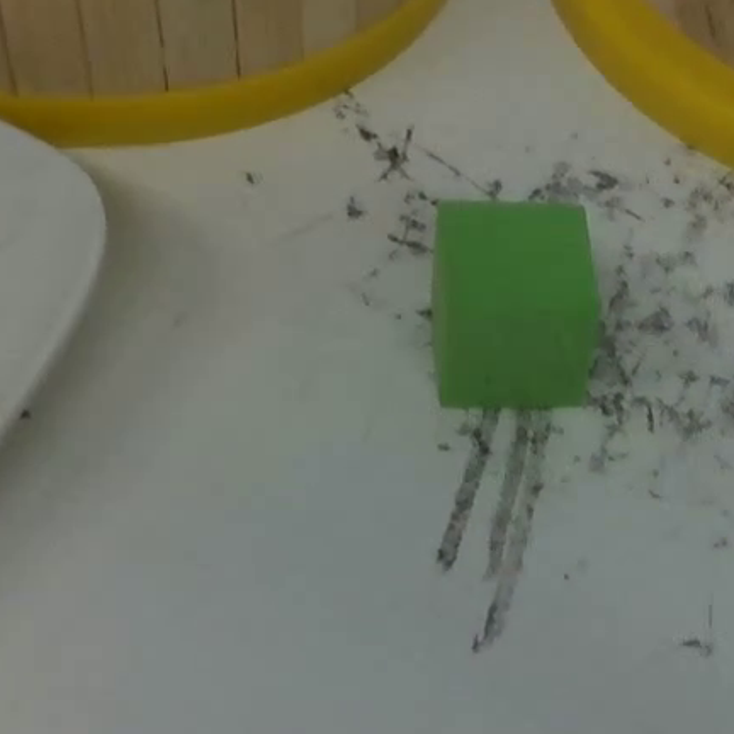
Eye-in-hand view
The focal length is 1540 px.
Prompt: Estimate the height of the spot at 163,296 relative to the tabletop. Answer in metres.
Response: 0.000 m

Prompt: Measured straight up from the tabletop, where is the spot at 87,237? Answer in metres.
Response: 0.026 m

